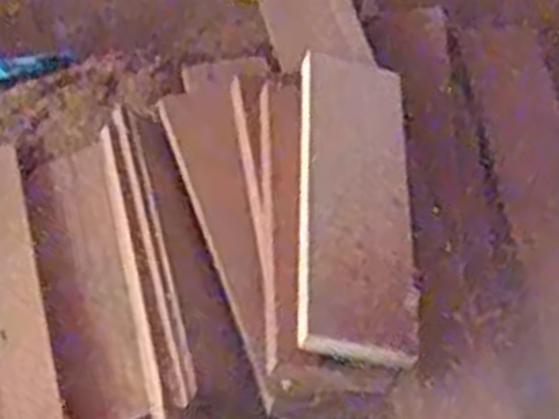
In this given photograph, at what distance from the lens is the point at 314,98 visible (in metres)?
1.21

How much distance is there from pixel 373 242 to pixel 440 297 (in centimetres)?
8.8

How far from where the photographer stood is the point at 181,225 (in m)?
1.22

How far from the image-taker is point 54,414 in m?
1.14

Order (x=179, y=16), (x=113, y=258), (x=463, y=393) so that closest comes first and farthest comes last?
(x=463, y=393)
(x=113, y=258)
(x=179, y=16)

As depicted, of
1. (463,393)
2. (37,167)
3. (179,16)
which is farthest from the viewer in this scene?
(179,16)

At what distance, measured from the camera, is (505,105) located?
1317 mm

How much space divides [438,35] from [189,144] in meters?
0.38

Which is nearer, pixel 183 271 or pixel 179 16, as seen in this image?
pixel 183 271

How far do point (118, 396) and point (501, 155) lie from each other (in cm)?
52.5

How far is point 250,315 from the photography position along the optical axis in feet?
3.70

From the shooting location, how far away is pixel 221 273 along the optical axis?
3.856 ft

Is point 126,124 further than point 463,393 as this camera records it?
Yes

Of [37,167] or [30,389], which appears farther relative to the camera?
[37,167]

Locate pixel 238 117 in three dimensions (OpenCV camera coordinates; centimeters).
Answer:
(-4.8, -10.7, 125.2)

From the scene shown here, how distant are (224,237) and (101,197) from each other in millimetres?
170

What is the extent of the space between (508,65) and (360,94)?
0.720 feet

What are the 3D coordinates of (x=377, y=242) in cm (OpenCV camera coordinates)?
(10.1, 3.3, 110.8)

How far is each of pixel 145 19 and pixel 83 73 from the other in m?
0.66

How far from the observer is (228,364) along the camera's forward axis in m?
1.11

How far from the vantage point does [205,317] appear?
3.725 ft

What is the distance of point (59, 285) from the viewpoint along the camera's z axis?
1.25 m

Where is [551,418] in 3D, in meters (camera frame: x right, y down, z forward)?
(0.271, 0.208, 1.082)
